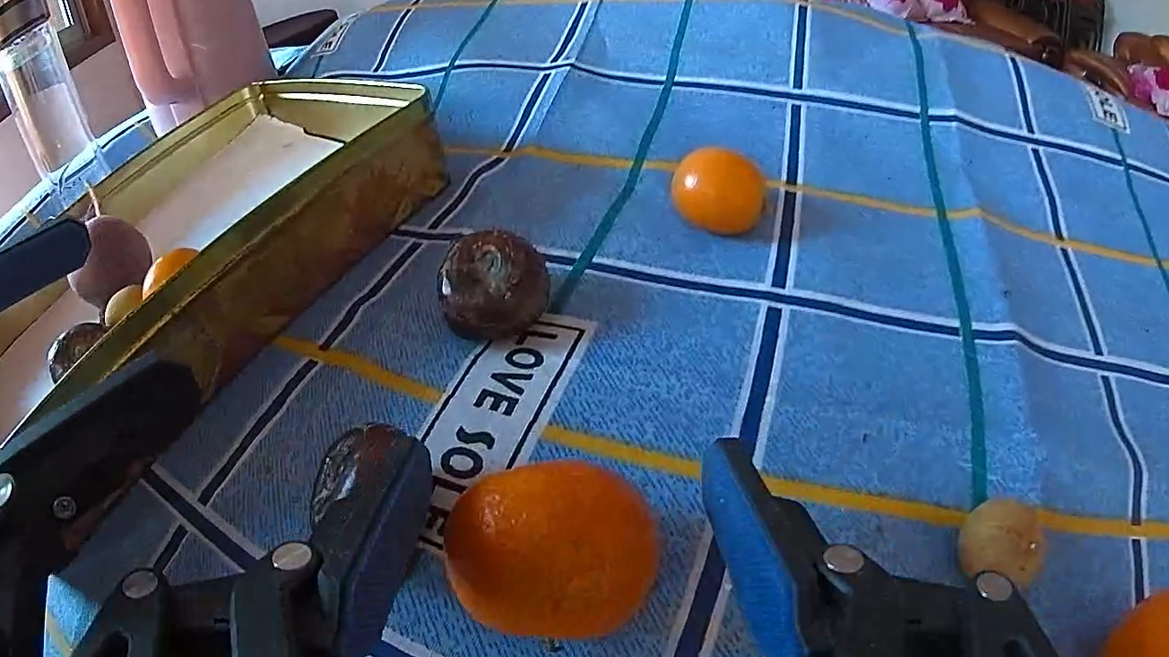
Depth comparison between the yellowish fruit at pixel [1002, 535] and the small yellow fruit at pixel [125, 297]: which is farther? The small yellow fruit.
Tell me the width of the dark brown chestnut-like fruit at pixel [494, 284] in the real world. 3.8 centimeters.
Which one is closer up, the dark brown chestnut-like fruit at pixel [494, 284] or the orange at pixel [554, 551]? The orange.
